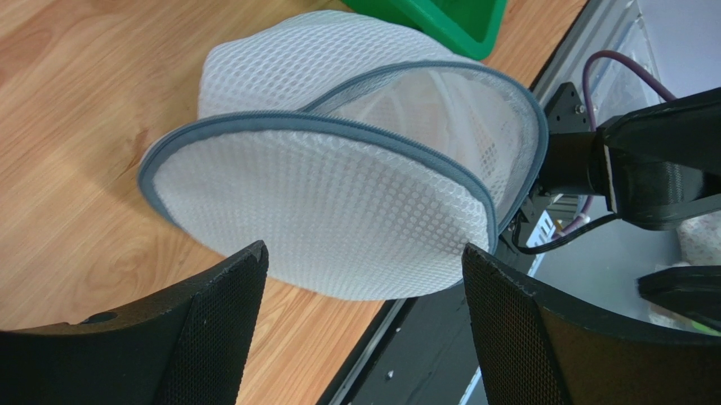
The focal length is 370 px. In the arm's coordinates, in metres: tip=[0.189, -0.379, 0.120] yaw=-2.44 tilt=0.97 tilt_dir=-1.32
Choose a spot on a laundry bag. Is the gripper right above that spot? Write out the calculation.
Laundry bag: pixel (356, 156)
Going straight down, the gripper lands at: (355, 250)
Error right in the picture ≈ -0.019 m
Error up in the picture ≈ 0.036 m
Picture right, in the arm's axes = (cos(yaw), sin(yaw)) = (cos(-2.44), sin(-2.44)) = (-0.764, -0.645)
Picture up, in the arm's axes = (-sin(yaw), cos(yaw)) = (0.645, -0.764)
Move = error right × picture right + error up × picture up = -0.019 × (-0.764, -0.645) + 0.036 × (0.645, -0.764) = (0.038, -0.015) m
New position = tip + move = (0.189, -0.379) + (0.038, -0.015) = (0.227, -0.394) m
Distance to move = √(0.038² + (-0.015)²) = 0.041 m
Lined up (within 0.02 m)? 0.041 ≥ 0.02, so no
